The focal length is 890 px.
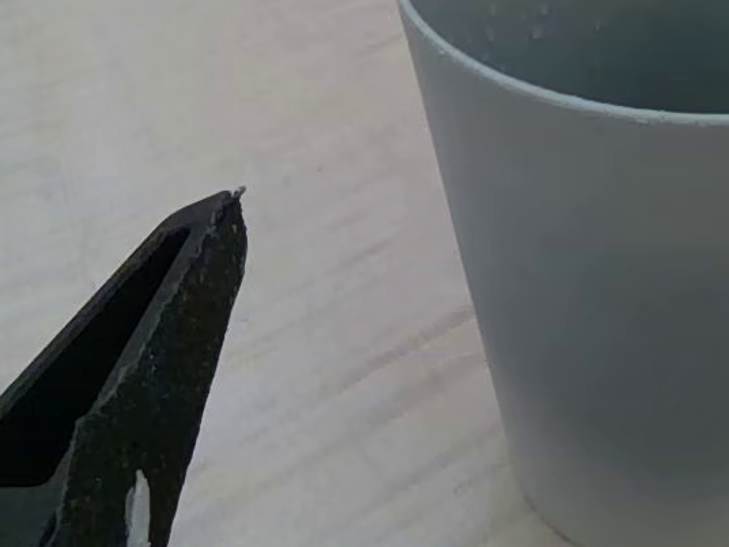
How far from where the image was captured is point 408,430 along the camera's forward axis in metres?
0.189

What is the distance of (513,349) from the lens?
0.126m

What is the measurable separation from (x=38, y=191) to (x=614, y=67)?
0.185m

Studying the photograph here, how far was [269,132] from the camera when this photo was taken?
275mm

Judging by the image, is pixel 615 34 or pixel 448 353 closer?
pixel 615 34

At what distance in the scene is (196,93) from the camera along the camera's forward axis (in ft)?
0.973

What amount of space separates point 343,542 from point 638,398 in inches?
3.13

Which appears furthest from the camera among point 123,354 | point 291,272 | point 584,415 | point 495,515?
point 291,272

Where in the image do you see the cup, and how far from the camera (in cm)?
(699,234), 8.7 cm

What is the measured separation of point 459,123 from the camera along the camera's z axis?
99 mm

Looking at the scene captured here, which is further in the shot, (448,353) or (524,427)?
(448,353)

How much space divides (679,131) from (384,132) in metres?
0.193

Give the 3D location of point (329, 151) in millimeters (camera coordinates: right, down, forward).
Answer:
(-10, -35, 263)

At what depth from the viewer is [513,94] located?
0.277 ft

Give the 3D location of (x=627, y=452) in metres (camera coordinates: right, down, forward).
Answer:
(0.038, 0.026, 0.126)

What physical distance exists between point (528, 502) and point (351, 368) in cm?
5.3

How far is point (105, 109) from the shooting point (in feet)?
0.977

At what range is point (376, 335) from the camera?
210 millimetres
